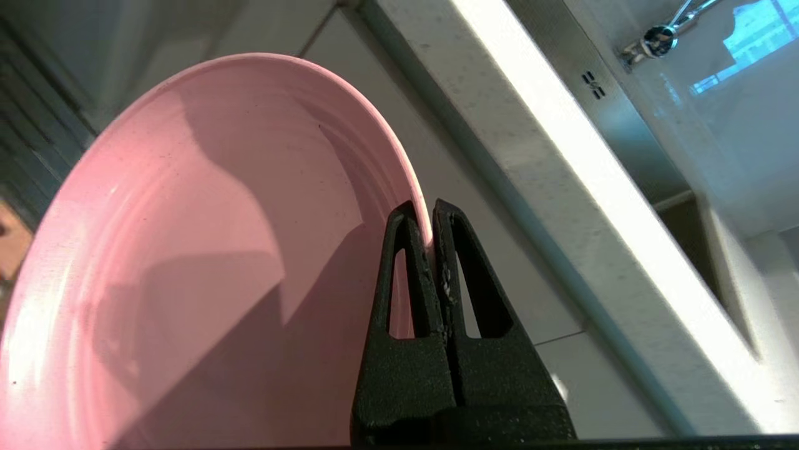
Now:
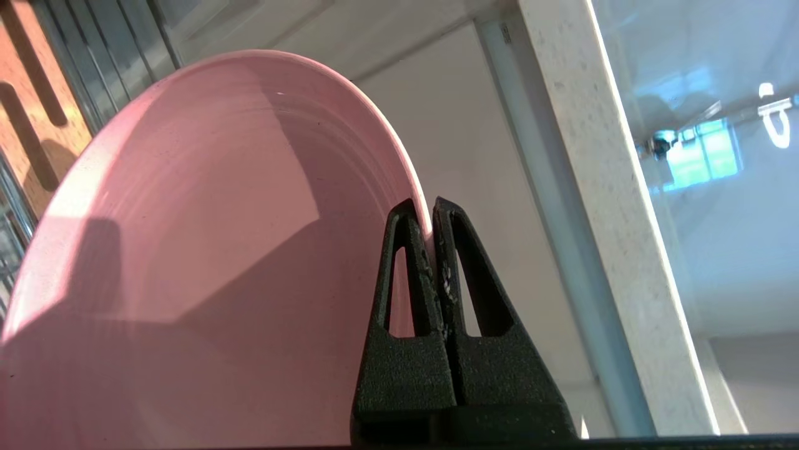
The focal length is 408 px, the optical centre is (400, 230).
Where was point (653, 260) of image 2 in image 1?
[577, 196]
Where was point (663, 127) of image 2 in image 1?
[648, 23]
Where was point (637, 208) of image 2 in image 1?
[541, 149]
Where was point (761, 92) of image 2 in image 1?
out of view
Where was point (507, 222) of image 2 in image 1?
[438, 195]
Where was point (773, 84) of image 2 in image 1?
out of view
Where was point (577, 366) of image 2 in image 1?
[554, 315]
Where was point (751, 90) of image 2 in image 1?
out of view
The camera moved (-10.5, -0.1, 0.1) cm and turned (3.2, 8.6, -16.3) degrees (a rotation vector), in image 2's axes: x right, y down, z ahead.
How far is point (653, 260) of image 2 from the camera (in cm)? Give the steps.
Same point in image 1: (577, 196)
Lens distortion: small
Corrected for the turn = (577, 196) rotated by (-3.2, -8.6, 16.3) degrees = (508, 260)
Parallax in x = 508 − 653 = -145 px
Pixels from centre = 508 − 400 = 108 px
Depth = (focal length × move right − pixels from centre × move ahead) ÷ parallax = (408 × (-10.5) − 108 × 0.1) ÷ (-145) = (-4284 − 10.8) ÷ (-145) = -4294.8 ÷ (-145) = 29.6 cm
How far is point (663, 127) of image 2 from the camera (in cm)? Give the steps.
Same point in image 1: (648, 23)
Lens distortion: small
Corrected for the turn = (648, 23) rotated by (-3.2, -8.6, 16.3) degrees = (606, 127)
Parallax in x = 606 − 663 = -57 px
Pixels from centre = 606 − 400 = 206 px
Depth = (focal length × move right − pixels from centre × move ahead) ÷ parallax = (408 × (-10.5) − 206 × 0.1) ÷ (-57) = (-4284 − 20.6) ÷ (-57) = -4304.6 ÷ (-57) = 75.5 cm
